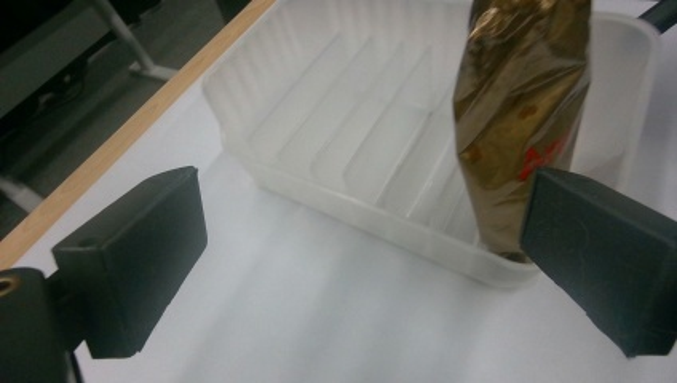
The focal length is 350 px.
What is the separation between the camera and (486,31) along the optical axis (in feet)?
0.353

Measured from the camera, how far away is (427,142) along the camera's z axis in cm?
27.4

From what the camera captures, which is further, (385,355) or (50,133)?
(50,133)

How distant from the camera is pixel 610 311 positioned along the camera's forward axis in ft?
0.222

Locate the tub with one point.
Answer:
(336, 184)

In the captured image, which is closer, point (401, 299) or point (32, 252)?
point (401, 299)

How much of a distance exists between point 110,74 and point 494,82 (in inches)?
80.37

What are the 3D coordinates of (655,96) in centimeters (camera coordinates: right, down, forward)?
(24.2, -7.3, 26.3)

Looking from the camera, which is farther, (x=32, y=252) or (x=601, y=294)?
(x=32, y=252)

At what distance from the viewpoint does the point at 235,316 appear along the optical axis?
22.8 centimetres

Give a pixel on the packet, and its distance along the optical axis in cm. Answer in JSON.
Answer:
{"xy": [518, 102], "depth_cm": 11.6}

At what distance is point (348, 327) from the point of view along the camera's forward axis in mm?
211

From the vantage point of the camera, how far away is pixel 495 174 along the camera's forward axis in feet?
0.426

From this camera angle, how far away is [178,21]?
6.231 ft

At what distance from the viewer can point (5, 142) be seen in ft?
4.964

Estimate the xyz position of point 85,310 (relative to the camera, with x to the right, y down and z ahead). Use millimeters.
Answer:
(-46, 22, 63)

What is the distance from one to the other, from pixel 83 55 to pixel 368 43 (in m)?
2.014

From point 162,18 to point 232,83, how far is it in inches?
85.07

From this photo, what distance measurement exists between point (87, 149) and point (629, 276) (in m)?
1.718
